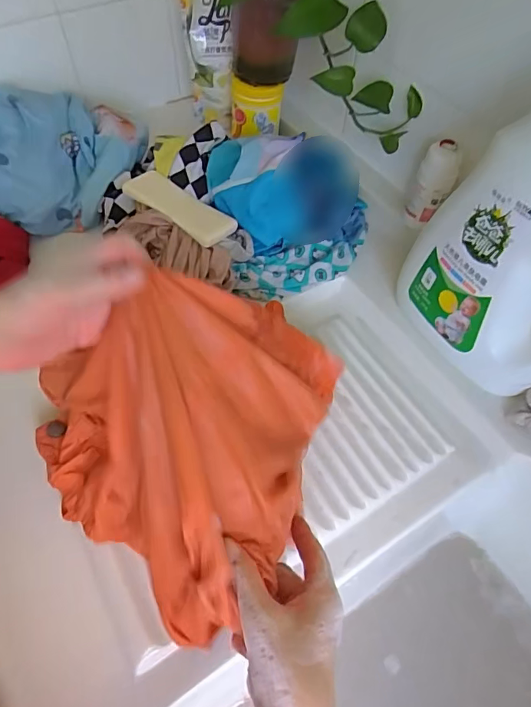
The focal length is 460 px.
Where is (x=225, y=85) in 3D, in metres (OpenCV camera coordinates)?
(-0.061, -0.406, 0.703)

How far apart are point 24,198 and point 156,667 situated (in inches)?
19.58

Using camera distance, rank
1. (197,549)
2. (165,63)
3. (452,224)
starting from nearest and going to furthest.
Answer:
1. (197,549)
2. (452,224)
3. (165,63)

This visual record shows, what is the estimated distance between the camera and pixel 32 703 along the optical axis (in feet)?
1.089

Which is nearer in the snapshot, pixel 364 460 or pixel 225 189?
pixel 364 460

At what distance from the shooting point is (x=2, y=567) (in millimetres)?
380

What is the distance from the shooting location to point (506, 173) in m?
0.360

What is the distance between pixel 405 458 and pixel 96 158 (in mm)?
511

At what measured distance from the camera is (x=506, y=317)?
16.06 inches

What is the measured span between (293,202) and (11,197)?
0.322 m

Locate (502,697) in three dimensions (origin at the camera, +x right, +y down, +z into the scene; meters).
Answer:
(0.228, 0.332, 0.447)

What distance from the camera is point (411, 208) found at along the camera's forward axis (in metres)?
0.553

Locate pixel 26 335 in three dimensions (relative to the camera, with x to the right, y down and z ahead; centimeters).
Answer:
(-14.8, -1.1, 28.8)

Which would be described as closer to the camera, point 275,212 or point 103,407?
point 103,407

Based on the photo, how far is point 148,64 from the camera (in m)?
0.724

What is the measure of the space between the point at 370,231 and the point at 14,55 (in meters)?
0.531

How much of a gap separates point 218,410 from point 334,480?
156mm

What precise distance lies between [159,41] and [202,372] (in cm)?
62.0

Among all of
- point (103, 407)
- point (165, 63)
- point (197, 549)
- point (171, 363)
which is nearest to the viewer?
point (197, 549)

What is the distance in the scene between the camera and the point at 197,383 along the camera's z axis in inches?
12.76

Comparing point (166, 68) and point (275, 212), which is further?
point (166, 68)

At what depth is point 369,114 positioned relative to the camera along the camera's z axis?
1.926 feet

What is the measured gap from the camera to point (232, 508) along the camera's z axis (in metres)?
0.310
